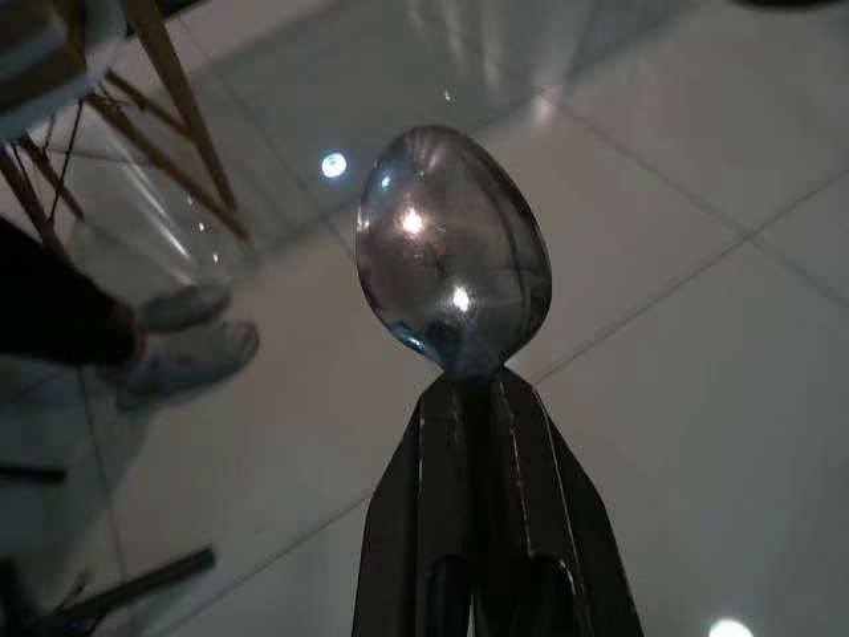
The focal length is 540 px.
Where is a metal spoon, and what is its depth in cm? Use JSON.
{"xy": [451, 252], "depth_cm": 10.4}
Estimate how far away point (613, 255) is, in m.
0.921
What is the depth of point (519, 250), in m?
0.106
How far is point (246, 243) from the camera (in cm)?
113.5
